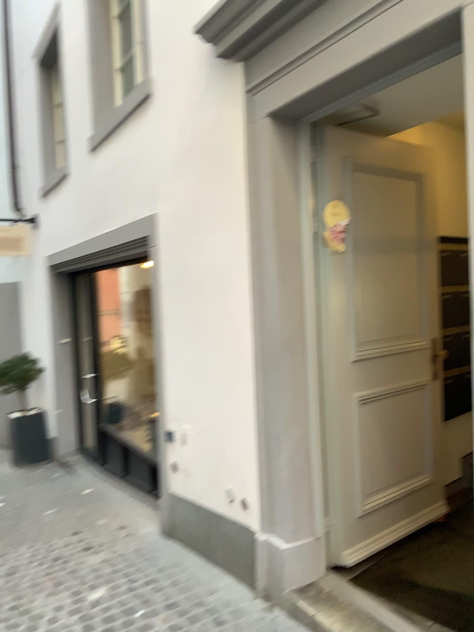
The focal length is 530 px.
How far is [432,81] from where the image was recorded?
230 centimetres

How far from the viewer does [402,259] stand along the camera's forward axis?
3055 millimetres

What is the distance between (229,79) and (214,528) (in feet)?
8.44

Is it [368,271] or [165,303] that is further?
[165,303]

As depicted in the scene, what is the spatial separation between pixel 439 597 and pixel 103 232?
3.61 m

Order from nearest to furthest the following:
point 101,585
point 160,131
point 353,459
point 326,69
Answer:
1. point 326,69
2. point 353,459
3. point 101,585
4. point 160,131

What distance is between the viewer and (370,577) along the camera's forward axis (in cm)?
268

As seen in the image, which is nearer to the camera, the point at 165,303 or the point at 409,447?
the point at 409,447

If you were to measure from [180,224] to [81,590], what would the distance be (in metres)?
2.22

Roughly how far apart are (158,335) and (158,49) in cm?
191

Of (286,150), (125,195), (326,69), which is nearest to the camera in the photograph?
(326,69)

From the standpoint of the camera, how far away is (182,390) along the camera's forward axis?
11.4 feet

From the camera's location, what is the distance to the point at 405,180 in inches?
120

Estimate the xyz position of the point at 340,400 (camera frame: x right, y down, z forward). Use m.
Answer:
(0.54, 0.47, 2.73)

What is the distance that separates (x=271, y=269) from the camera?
2.55 meters

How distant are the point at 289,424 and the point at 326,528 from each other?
0.60m

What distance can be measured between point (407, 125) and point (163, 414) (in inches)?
97.2

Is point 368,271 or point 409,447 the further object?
point 409,447

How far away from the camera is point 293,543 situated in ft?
8.55

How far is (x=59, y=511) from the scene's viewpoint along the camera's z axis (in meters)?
4.48

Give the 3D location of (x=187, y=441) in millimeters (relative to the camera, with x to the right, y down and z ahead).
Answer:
(-317, 871, 3449)

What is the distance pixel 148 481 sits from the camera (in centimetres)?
489

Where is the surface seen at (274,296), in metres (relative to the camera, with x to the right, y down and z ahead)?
(0.18, -0.06, 2.55)
